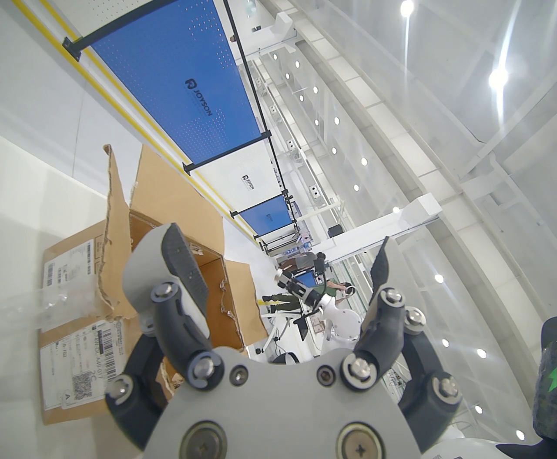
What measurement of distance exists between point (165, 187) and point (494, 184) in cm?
636.6

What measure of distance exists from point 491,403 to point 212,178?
882.9cm

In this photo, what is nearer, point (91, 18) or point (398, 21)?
point (91, 18)

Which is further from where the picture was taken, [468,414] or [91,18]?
[468,414]

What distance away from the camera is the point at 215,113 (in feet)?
6.840

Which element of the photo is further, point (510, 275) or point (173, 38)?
point (510, 275)

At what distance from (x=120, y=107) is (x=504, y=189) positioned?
6791 mm

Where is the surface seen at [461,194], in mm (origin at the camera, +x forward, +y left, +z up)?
(5074, -4469, 900)

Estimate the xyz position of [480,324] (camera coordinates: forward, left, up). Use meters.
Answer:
(5.146, -5.195, -2.531)

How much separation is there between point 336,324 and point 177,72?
2.198 metres

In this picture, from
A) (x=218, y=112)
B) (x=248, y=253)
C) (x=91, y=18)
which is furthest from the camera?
(x=248, y=253)

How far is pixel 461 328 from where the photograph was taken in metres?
5.477

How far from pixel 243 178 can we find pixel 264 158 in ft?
1.555

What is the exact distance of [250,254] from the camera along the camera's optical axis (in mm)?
4218

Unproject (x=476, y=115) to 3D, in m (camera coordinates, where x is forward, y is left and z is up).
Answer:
(4.160, -4.147, 2.476)

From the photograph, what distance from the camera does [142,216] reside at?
305 mm

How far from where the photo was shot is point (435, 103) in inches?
187.92

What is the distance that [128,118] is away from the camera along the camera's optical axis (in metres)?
1.716

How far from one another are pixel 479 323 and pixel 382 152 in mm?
5458

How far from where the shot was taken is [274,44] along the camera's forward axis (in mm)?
7435

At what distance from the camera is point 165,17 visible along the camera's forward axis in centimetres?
134.6

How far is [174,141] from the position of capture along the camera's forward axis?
2.234 m

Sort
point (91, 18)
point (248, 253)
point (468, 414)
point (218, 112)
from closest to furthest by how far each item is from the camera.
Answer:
point (91, 18)
point (218, 112)
point (248, 253)
point (468, 414)
